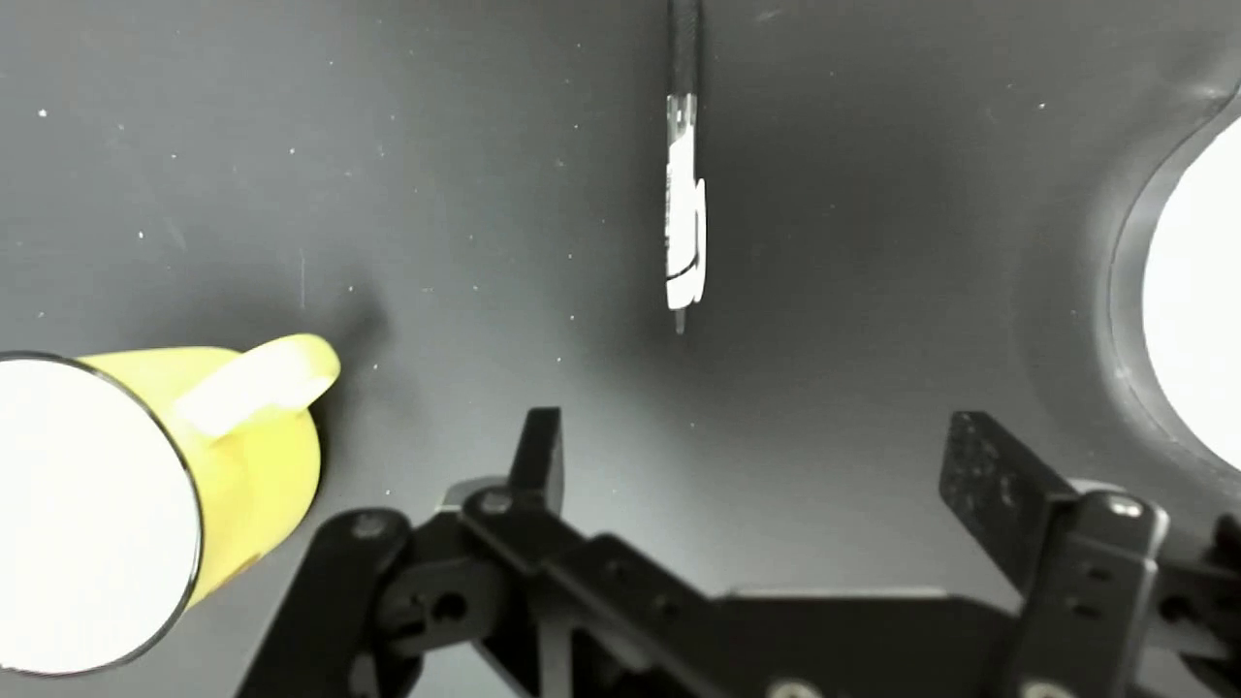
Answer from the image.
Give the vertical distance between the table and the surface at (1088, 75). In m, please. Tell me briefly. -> It's 0.000 m up.
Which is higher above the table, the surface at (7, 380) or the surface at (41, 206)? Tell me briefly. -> The surface at (7, 380) is higher.
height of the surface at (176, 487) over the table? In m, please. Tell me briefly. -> It's 0.088 m up.
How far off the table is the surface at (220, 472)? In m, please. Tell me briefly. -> Its height is 0.076 m.
